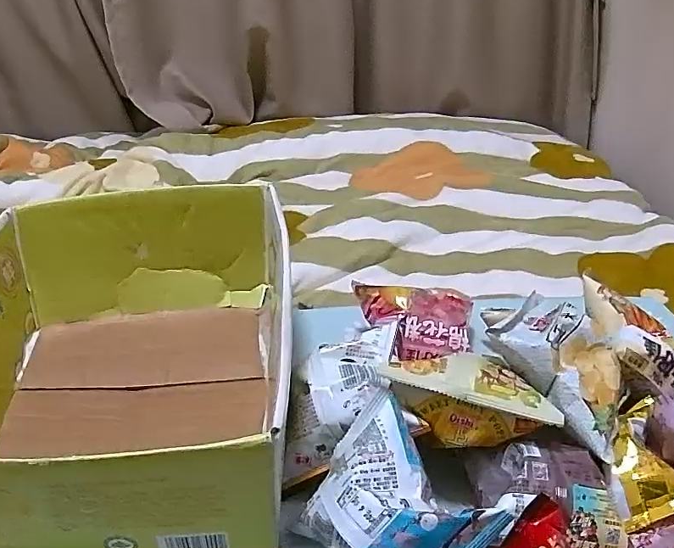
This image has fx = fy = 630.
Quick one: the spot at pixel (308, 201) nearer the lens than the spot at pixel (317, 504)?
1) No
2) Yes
1) No
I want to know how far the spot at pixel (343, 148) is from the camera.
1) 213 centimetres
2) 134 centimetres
2) 134 centimetres
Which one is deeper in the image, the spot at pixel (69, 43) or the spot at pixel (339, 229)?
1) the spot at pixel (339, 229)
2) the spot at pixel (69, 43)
2) the spot at pixel (69, 43)
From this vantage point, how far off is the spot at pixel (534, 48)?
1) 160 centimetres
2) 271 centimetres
1) 160 centimetres
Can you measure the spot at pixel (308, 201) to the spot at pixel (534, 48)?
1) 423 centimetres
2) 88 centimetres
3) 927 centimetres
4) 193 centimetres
2) 88 centimetres
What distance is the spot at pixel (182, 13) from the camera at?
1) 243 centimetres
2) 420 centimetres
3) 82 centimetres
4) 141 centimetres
4) 141 centimetres
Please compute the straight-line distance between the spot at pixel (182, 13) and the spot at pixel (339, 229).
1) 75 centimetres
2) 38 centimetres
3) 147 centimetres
1) 75 centimetres
